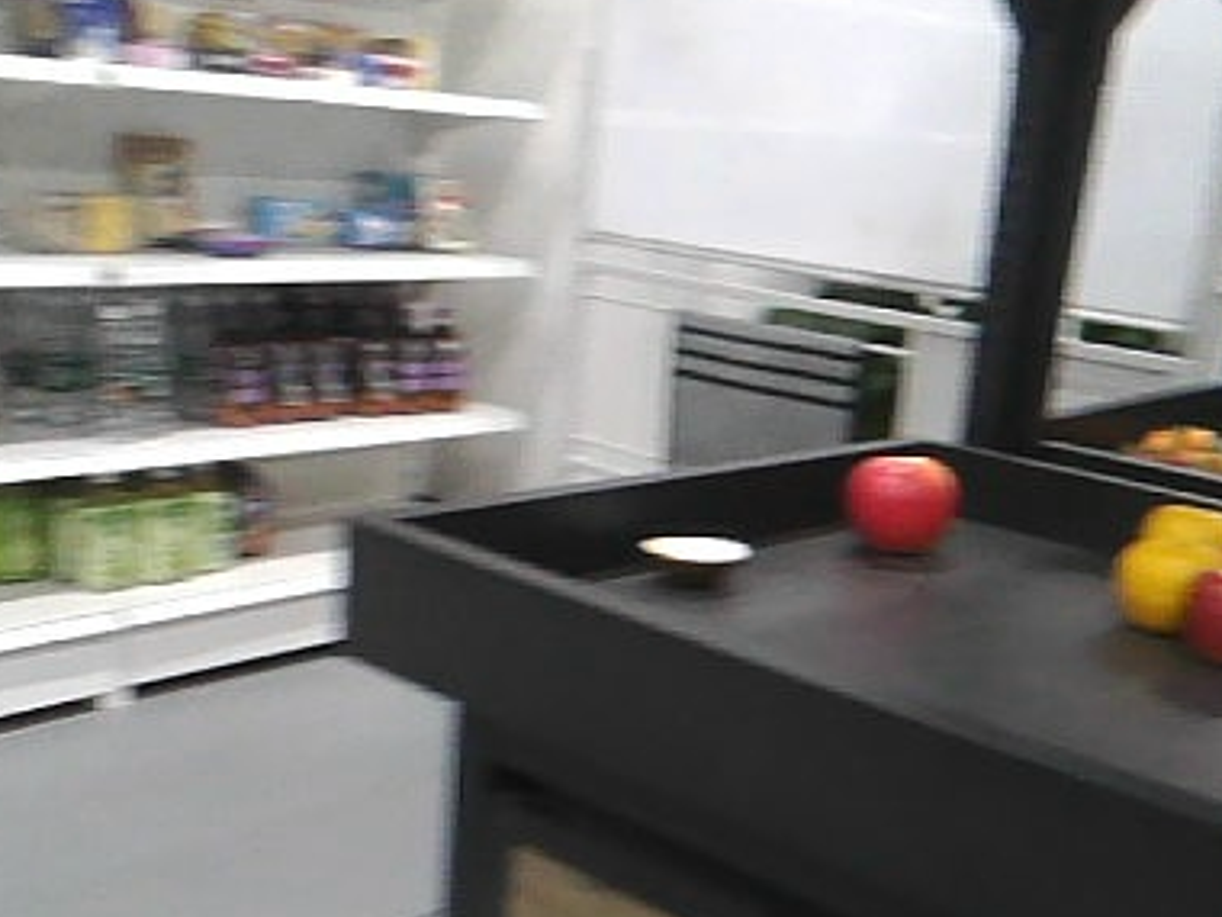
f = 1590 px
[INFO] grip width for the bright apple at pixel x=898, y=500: 0.10 metres.
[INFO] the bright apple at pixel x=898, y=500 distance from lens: 1.37 metres.
